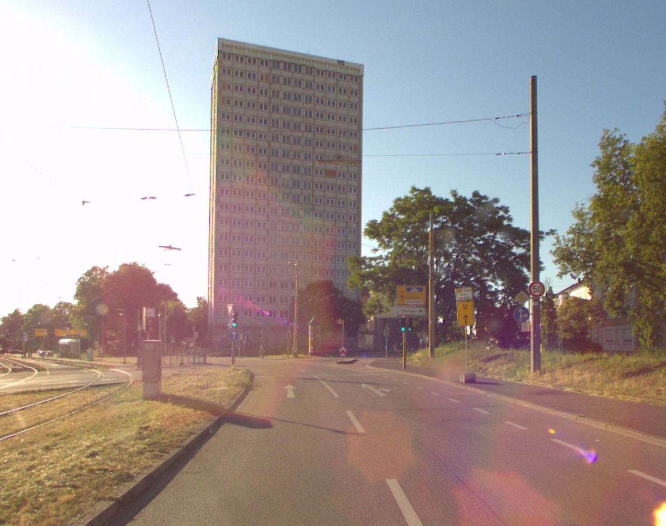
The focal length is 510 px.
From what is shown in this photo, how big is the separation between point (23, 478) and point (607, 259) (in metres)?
22.6

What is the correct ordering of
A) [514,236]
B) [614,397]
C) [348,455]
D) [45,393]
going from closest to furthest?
1. [348,455]
2. [614,397]
3. [45,393]
4. [514,236]

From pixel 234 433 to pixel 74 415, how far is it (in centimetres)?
437

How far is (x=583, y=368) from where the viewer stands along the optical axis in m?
16.7

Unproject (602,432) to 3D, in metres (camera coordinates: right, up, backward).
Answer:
(4.54, -2.83, -8.28)

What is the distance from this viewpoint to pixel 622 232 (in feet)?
84.9

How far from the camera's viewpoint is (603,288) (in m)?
25.7

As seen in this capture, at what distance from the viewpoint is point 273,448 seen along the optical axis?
7.19 m

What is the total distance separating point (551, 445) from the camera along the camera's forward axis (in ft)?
24.1

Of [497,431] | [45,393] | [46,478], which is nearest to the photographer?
[46,478]

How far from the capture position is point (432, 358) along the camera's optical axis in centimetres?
3319

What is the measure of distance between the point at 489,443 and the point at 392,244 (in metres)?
46.8

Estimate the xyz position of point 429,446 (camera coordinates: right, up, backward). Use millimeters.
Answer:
(1438, -2704, -7257)

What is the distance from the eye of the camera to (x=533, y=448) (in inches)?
278

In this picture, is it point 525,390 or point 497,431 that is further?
point 525,390

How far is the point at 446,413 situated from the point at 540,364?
33.8 ft

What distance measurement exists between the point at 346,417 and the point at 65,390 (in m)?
12.0

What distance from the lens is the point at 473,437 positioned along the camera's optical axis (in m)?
7.93

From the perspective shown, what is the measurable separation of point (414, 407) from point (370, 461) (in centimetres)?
564

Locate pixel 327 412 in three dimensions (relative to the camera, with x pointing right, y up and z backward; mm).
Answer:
(-140, -3329, -11051)

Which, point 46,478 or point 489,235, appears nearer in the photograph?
point 46,478

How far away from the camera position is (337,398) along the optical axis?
45.6 ft
